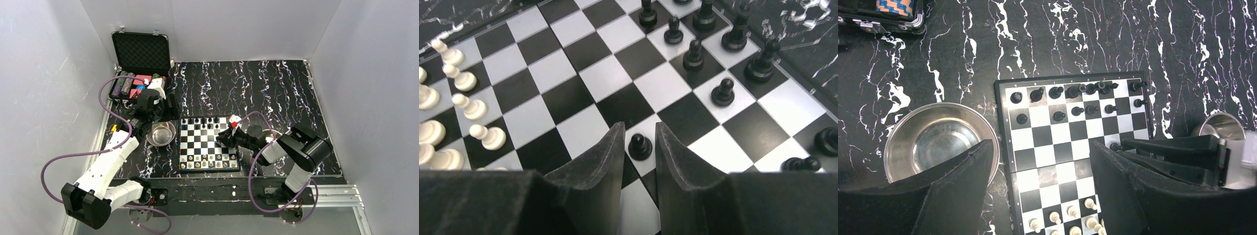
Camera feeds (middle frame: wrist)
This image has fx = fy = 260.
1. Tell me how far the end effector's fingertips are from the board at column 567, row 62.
About 3.8 inches straight-line.
